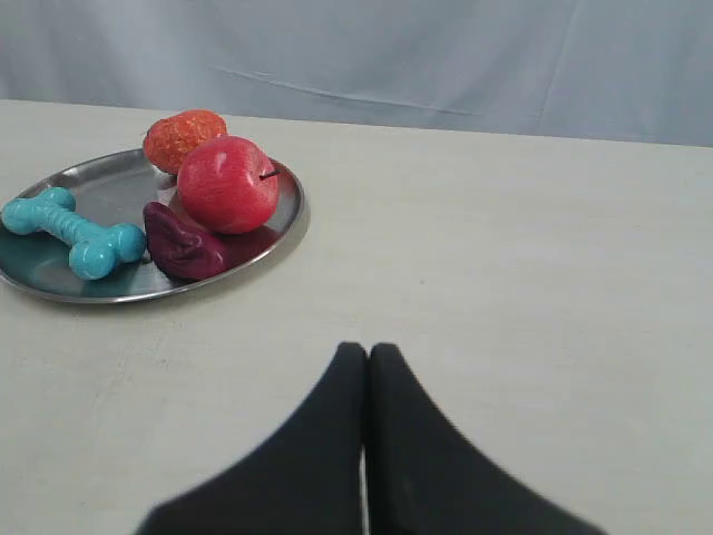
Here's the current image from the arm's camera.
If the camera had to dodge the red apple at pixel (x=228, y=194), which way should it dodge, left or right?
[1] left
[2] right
[2]
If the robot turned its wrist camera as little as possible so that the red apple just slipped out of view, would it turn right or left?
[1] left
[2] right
[2]
